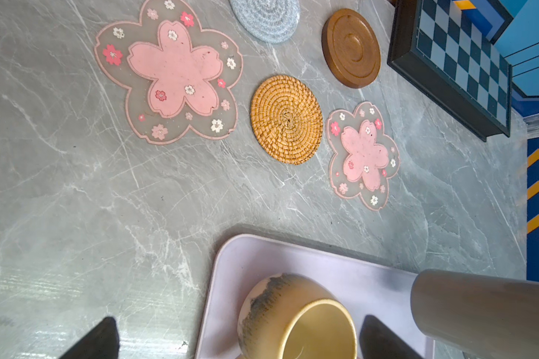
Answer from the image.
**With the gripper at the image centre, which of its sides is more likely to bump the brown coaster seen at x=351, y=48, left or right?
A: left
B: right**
B

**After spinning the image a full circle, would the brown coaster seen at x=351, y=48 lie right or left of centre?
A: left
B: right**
B

